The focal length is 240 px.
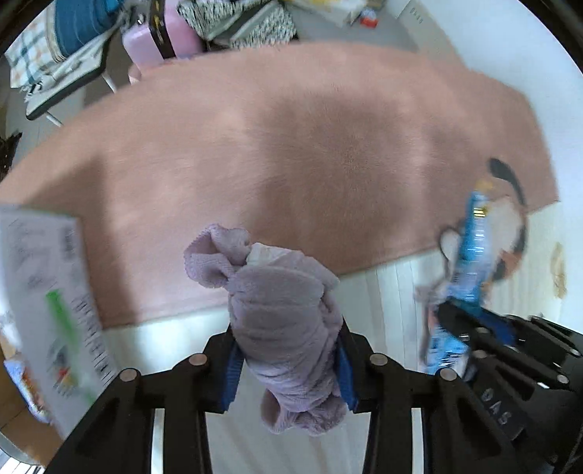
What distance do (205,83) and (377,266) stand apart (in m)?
0.24

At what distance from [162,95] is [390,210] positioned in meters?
0.24

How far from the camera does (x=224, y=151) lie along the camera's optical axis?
18.7 cm

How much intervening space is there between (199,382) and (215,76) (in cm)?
24.1

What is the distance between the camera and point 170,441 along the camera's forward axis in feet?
0.12

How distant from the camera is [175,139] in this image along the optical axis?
182mm

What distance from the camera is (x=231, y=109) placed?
188 mm

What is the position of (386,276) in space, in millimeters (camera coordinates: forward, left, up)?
(204, -86, -35)

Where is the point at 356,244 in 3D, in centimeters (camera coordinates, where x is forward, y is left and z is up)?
(20.0, -5.6, -0.6)

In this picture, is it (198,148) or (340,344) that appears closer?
(340,344)

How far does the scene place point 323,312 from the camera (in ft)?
0.32

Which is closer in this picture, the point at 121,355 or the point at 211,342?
the point at 211,342

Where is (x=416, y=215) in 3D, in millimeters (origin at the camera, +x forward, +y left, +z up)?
(208, -120, 22)

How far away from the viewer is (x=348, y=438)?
0.653ft

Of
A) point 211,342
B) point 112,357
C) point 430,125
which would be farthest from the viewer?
point 430,125

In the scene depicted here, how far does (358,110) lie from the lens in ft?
0.66

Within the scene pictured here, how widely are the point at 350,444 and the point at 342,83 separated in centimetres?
40.0

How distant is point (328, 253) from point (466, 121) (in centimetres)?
25.8

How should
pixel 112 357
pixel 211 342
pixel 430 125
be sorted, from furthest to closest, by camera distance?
pixel 430 125, pixel 112 357, pixel 211 342

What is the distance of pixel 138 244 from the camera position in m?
0.18

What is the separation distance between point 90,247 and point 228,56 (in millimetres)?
233

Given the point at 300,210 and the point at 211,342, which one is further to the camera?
the point at 300,210

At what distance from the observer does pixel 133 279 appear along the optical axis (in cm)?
17.6
